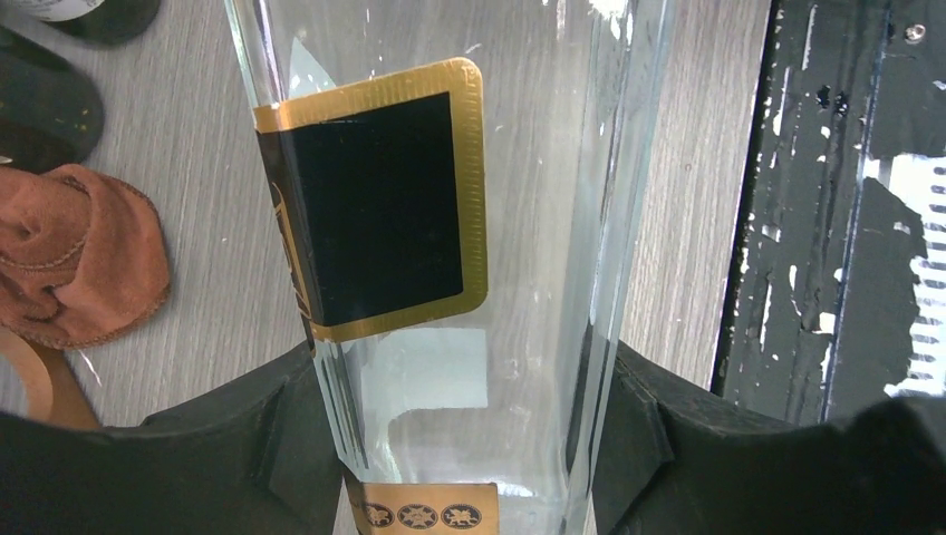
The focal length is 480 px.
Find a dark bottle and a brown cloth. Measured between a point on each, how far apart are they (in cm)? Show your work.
Dark bottle: pixel (50, 103), depth ≈ 25.6 cm
Brown cloth: pixel (84, 259), depth ≈ 26.3 cm
Difference in the image plane ≈ 8.5 cm
Depth difference = 26.3 - 25.6 = 0.7 cm
Distance = √(difference in the image plane² + depth difference²) = √(8.5² + 0.7²) = 8.5 cm
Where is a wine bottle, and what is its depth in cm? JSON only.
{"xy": [96, 27], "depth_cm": 27.0}
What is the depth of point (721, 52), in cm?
28.7
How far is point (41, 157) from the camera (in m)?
0.266
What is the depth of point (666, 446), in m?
0.072
